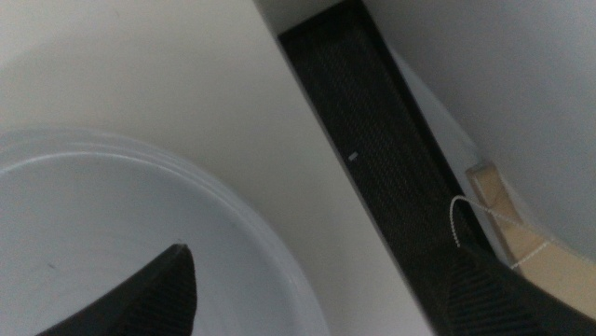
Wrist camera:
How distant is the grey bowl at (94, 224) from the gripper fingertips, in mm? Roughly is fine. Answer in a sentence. I'd put it at 99 mm.
